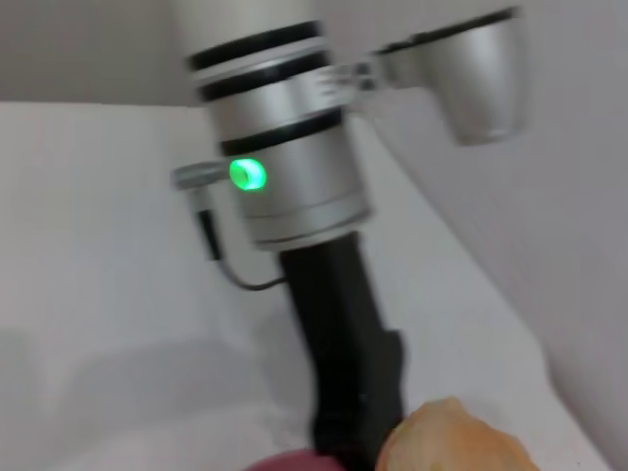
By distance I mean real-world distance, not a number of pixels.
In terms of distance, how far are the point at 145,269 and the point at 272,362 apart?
125 mm

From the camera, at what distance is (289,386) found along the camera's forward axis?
0.448 metres

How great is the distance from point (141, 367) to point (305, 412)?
0.373 feet

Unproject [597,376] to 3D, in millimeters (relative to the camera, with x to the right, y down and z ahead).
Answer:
(213, 106, 489)

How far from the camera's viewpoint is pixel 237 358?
456 mm

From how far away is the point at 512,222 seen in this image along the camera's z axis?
55.4cm

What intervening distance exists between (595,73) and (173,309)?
13.69 inches

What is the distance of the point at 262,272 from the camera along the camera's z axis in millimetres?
528

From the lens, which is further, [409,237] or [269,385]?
[409,237]

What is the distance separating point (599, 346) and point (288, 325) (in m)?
0.233

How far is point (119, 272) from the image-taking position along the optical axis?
48.9cm

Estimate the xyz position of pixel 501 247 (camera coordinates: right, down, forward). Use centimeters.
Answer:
(16.5, 1.0, 57.0)

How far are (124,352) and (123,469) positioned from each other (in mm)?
85

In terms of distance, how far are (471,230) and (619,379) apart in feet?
0.612

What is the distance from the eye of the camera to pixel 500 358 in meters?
0.523

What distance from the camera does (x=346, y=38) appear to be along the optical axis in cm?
76.4

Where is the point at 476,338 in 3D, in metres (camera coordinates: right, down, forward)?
(0.134, 0.085, 0.534)

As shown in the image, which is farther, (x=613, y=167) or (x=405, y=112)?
(x=405, y=112)

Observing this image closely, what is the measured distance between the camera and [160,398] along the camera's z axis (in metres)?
0.416

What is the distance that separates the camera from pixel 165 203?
0.565 meters
